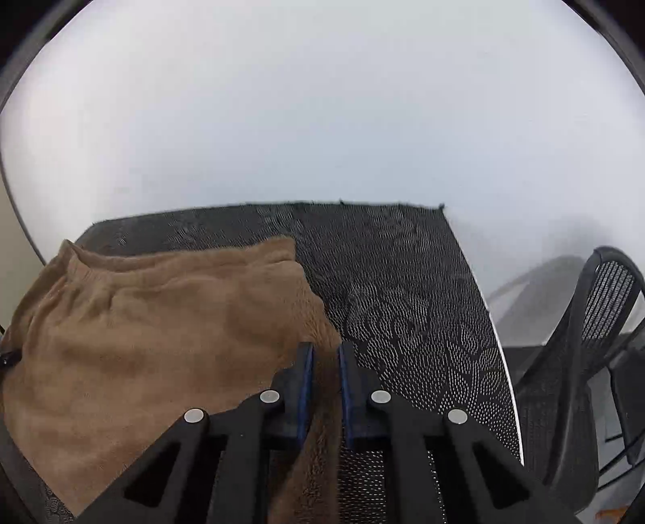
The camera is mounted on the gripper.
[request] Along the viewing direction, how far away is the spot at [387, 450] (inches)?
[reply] About 2.3 in
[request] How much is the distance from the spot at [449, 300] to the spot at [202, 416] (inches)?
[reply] About 8.7 in
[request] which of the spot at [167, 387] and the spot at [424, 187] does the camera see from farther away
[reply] The spot at [424, 187]
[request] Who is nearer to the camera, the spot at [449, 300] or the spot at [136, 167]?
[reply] The spot at [449, 300]
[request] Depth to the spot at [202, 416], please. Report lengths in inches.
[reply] About 2.5 in
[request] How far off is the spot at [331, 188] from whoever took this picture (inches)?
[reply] About 13.4 in
